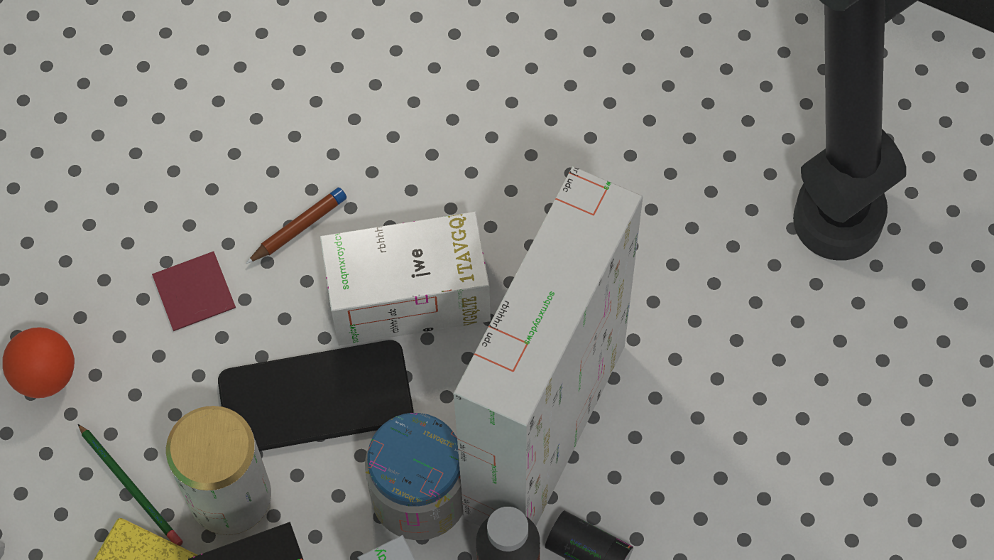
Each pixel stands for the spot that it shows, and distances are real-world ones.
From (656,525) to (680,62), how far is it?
0.42 metres

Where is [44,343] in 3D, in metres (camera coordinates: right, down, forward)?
(-0.358, 0.050, 1.665)

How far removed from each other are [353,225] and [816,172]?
38.9cm

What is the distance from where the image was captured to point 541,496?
5.289ft

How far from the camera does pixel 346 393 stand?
169.4 centimetres

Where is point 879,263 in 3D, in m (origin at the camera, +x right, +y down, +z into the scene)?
(0.317, -0.014, 1.745)

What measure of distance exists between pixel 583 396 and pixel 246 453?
26.0 centimetres

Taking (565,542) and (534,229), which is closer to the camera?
(565,542)

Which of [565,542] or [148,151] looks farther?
[148,151]

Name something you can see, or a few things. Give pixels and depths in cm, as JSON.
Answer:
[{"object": "bottle", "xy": [508, 536], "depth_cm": 152.3}, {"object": "phone", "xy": [319, 394], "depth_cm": 169.4}]

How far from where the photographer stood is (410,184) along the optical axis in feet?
5.83

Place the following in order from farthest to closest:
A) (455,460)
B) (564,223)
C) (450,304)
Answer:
(450,304), (455,460), (564,223)

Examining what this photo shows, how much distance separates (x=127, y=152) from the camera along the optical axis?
1793 mm

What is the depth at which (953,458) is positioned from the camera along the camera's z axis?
1676 millimetres

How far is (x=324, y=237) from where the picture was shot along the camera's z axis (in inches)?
66.03

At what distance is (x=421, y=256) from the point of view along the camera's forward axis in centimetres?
166.9

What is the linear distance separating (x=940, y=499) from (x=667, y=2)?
49.8 centimetres

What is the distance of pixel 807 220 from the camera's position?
172.3 cm
